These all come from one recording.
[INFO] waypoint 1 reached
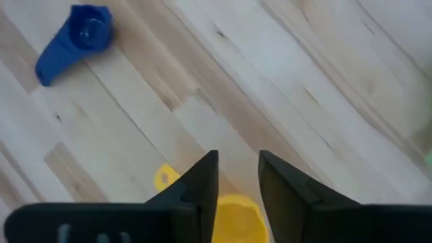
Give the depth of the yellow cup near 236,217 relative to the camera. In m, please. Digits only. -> 0.249
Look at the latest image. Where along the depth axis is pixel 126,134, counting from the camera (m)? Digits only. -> 0.269
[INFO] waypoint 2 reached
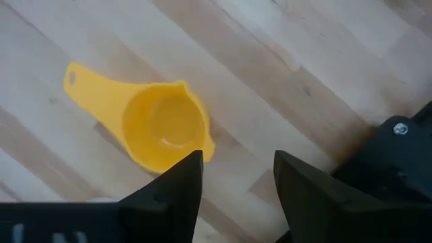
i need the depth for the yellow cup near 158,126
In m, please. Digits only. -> 0.206
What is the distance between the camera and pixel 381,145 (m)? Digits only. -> 0.170
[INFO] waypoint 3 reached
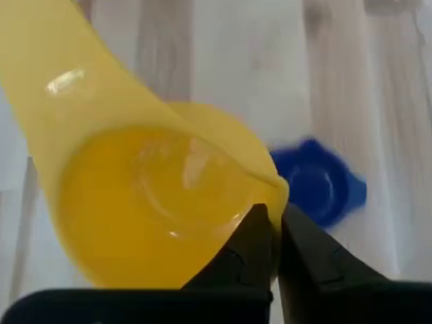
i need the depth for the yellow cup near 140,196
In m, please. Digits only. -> 0.129
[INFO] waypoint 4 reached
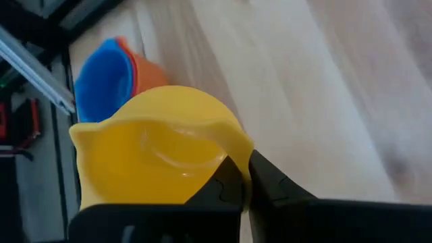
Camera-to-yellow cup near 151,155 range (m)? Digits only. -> 0.120
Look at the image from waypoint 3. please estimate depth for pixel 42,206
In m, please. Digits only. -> 0.265
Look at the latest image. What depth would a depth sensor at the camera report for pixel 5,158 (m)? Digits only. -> 1.696
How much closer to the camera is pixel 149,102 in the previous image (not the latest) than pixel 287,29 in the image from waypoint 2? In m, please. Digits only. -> 0.080
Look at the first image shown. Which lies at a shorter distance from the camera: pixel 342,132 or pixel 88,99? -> pixel 342,132
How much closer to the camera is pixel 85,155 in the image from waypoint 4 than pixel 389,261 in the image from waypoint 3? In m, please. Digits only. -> 0.102
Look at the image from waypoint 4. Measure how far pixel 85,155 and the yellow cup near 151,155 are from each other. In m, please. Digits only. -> 0.033
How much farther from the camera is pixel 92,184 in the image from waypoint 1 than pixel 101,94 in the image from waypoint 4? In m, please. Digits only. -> 0.053
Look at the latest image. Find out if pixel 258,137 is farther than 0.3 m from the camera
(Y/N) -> N
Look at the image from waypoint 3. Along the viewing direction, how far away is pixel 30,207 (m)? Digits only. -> 0.267
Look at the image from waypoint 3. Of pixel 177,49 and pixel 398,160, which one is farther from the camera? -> pixel 177,49
